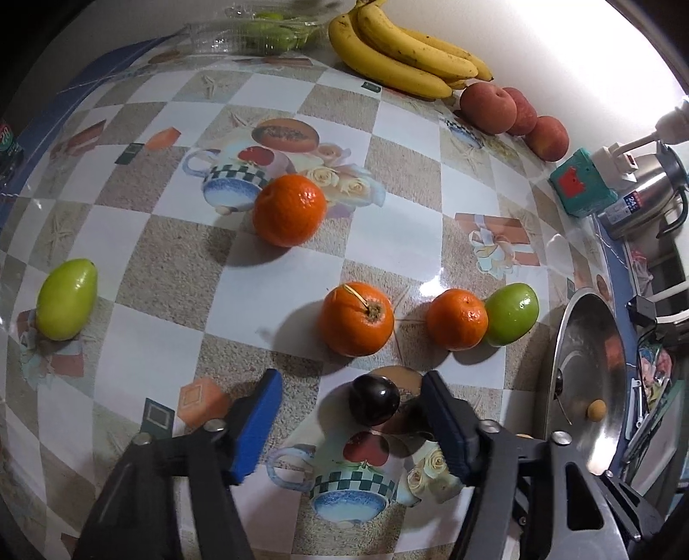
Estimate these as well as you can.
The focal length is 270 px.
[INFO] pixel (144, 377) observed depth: 4 in
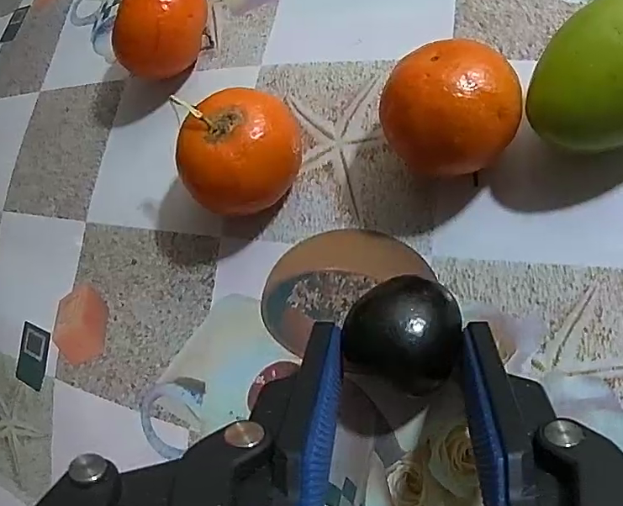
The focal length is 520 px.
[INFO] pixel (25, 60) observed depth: 10 in
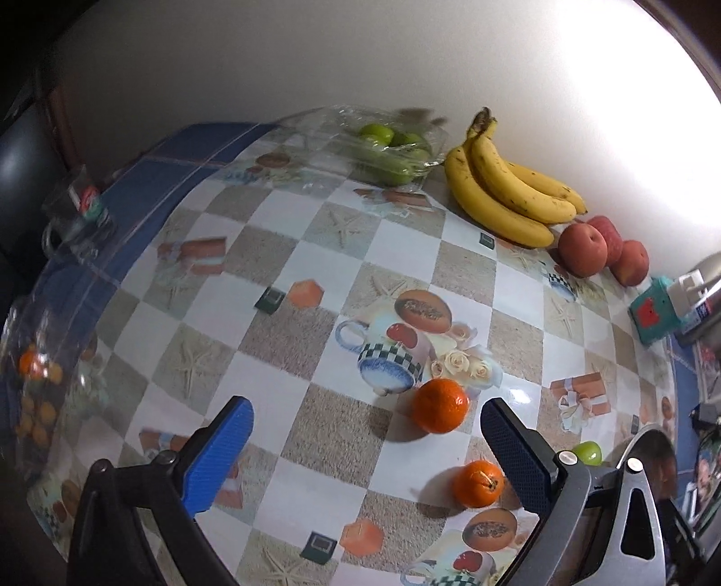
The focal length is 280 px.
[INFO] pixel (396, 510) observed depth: 7 in
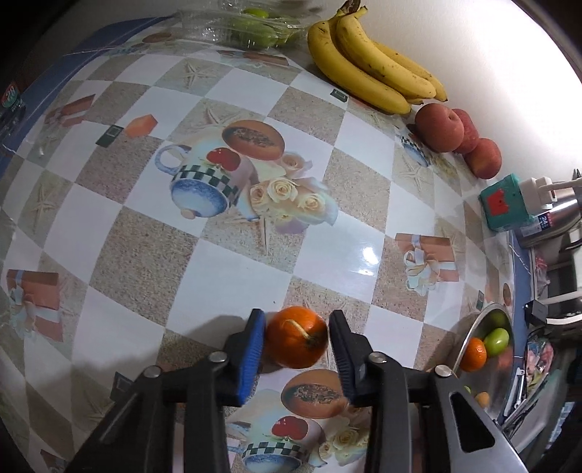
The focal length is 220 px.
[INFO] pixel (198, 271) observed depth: 5 in
